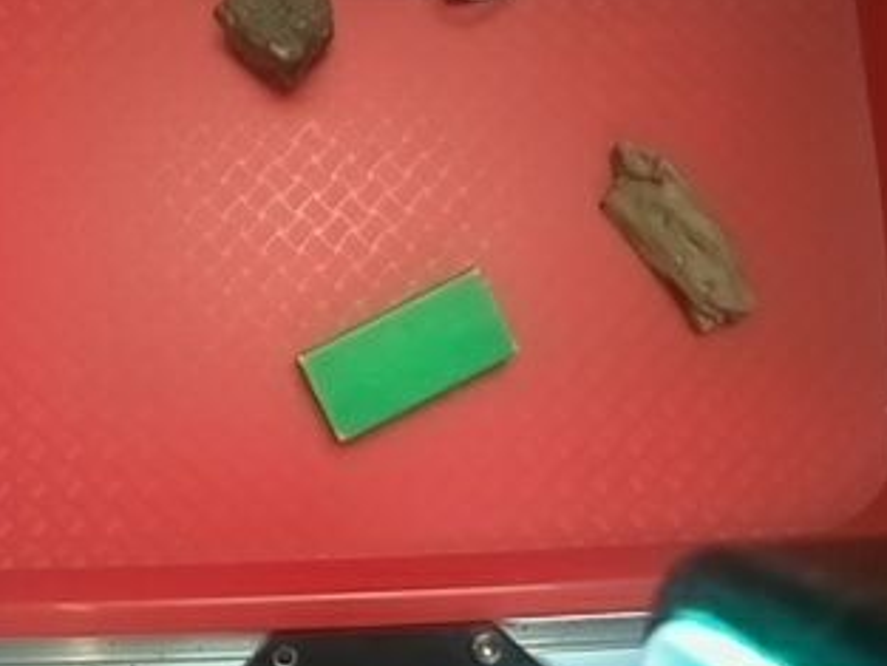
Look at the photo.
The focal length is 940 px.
Q1. Would the green block make it through a 0.8 inches-wide passage? Answer yes or no.
A1. No

Q2. What's your best estimate of how long the green block is?
A2. Around 2.5 inches long.

Q3. Find the distance between the dark rock and the camera.
A3. It's roughly 11.0 inches from the lens.

Q4. Depth to the red tray, please.
A4. Estimated at 11.4 inches.

